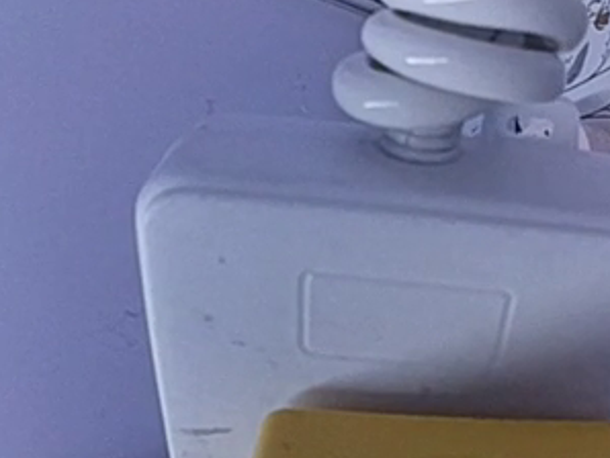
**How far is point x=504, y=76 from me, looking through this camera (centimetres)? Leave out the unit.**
8

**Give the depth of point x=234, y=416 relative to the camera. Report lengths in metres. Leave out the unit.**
0.11

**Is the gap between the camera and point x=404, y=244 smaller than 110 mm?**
yes

